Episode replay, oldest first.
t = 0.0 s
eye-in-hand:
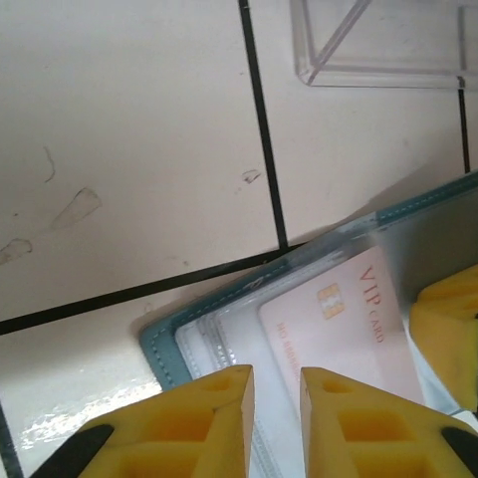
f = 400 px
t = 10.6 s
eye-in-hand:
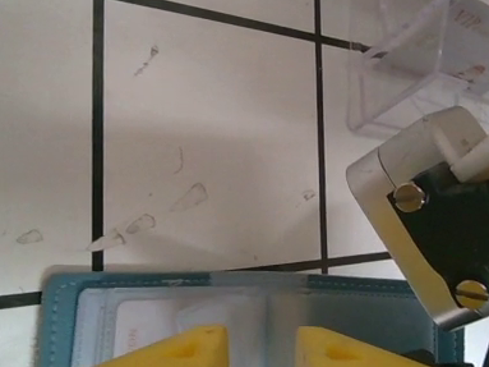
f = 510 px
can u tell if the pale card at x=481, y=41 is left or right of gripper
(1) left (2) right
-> 2
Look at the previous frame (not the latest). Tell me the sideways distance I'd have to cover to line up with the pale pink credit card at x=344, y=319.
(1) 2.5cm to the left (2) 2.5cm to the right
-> 2
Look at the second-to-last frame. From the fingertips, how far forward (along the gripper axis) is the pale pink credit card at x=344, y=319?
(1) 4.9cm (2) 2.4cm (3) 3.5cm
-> 1
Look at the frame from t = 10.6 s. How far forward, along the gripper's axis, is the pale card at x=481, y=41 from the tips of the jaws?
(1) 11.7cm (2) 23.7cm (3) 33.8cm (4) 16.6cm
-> 4
